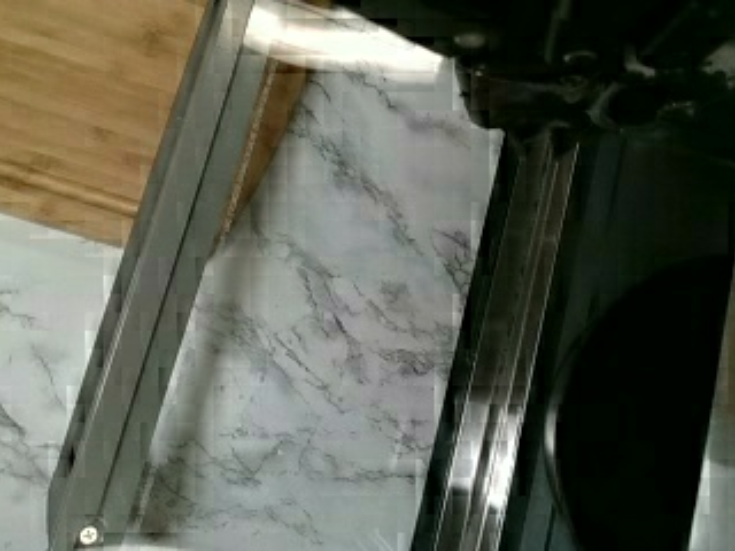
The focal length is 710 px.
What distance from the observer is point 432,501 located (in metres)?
0.347

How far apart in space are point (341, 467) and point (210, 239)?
138mm

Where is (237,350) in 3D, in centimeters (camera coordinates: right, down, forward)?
(-6.7, 3.9, 37.4)

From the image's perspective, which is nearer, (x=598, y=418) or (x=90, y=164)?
(x=598, y=418)

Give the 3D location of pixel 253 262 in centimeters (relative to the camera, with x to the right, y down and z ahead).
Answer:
(-6.0, -0.7, 38.1)

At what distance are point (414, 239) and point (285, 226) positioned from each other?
7.0 centimetres

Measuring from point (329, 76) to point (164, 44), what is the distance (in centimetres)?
8.6

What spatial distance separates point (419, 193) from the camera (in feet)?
1.269

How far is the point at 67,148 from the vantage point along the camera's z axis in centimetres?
36.3

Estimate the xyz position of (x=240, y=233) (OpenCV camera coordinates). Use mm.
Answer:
(-68, -23, 383)

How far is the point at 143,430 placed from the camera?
0.971ft

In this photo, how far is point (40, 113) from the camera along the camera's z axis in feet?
1.196

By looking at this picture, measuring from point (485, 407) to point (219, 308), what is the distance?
147 mm

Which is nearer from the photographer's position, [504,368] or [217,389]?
[504,368]

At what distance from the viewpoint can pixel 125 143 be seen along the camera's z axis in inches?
14.36

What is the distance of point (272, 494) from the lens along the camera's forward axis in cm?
36.4

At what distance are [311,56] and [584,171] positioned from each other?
16.1 cm

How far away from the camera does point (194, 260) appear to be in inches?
12.06

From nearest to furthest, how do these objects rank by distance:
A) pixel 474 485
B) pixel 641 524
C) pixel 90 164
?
pixel 641 524 < pixel 474 485 < pixel 90 164

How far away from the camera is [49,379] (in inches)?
14.35

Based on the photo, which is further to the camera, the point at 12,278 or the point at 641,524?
the point at 12,278

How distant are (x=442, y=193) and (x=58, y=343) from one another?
211mm

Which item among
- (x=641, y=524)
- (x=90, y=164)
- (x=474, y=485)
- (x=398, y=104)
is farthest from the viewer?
(x=398, y=104)
